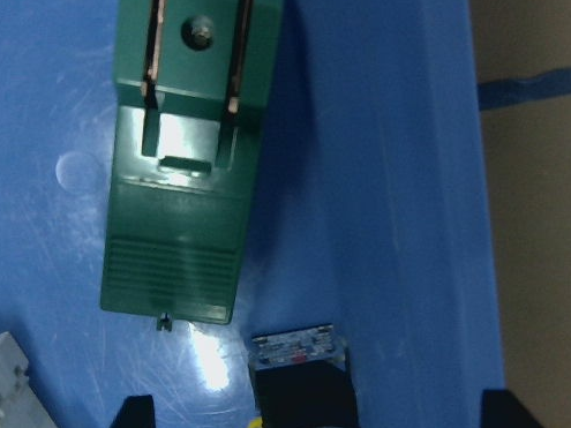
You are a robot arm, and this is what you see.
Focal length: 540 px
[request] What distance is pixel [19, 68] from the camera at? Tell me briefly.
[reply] Looks like 7.1 inches.
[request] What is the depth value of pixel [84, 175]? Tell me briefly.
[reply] It's roughly 7.6 inches from the lens.
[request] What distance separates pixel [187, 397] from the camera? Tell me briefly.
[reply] Close to 8.8 inches.
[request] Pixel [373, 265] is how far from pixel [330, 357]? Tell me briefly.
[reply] Best guess: 1.6 inches.
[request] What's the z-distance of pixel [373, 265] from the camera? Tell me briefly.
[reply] Estimated at 8.3 inches.
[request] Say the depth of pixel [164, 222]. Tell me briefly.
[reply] Somewhere near 6.6 inches.
